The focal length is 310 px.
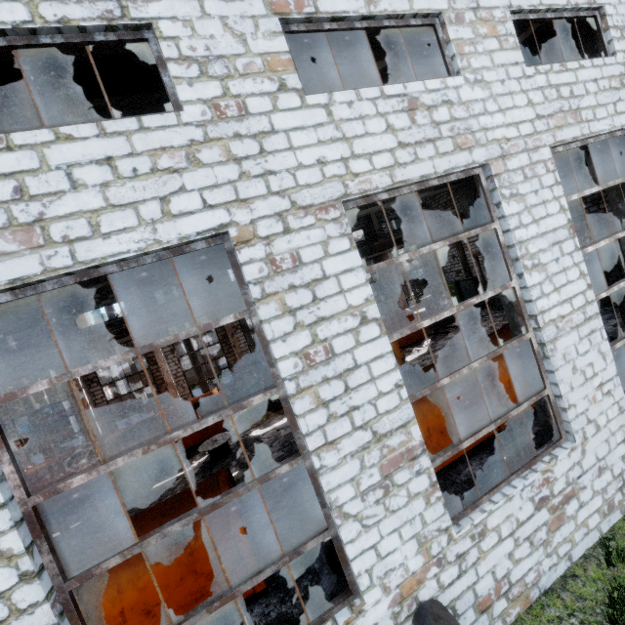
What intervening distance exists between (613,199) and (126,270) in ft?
35.9

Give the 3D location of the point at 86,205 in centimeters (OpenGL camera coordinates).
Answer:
(-241, 114, -333)

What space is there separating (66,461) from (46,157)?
54.9 feet

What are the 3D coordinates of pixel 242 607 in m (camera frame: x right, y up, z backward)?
(-1.39, -5.89, -6.23)

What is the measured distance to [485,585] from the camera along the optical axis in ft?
15.5

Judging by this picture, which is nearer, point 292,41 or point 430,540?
point 430,540

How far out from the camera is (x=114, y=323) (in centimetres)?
1925

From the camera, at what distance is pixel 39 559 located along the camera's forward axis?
10.3ft

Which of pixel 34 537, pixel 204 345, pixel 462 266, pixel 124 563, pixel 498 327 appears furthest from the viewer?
pixel 204 345

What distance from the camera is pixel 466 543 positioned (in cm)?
467

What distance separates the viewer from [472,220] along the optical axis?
6.59 meters

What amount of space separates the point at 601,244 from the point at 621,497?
4.86 meters

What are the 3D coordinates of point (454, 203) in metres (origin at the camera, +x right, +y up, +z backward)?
(10.51, 8.06, -23.12)

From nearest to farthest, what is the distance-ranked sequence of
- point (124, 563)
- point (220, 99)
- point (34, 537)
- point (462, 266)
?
point (34, 537), point (220, 99), point (124, 563), point (462, 266)

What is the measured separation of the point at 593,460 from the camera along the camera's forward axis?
5.66 m

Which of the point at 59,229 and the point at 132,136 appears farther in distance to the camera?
the point at 132,136

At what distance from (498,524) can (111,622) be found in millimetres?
6884

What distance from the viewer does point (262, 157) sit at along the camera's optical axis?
3986 mm

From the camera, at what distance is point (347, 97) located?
4.44 meters

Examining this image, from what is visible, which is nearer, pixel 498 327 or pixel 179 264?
pixel 179 264

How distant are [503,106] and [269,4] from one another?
4.14 metres

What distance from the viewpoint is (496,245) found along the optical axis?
5.53m

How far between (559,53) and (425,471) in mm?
14805
